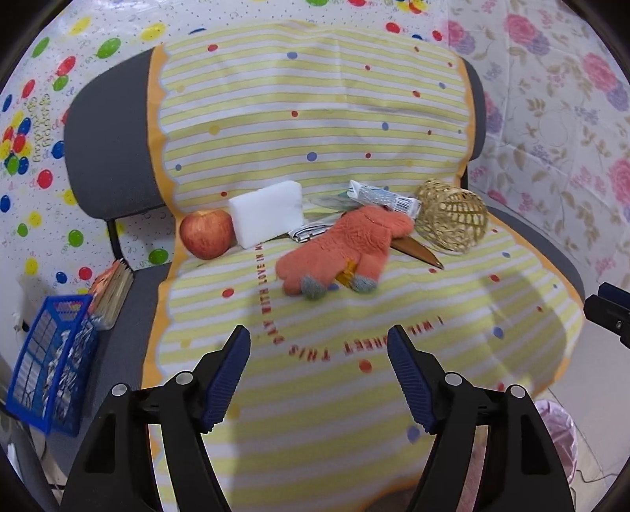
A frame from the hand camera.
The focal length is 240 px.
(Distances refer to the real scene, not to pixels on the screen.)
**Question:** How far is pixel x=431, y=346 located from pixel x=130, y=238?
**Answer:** About 0.584 metres

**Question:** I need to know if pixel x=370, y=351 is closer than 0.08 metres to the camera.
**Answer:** No

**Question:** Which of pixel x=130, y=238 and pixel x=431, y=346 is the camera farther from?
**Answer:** Pixel x=130, y=238

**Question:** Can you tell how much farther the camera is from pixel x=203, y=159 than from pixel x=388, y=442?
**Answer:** About 0.150 metres

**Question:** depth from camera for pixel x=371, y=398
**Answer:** About 0.158 metres

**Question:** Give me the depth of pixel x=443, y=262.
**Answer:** About 0.285 metres

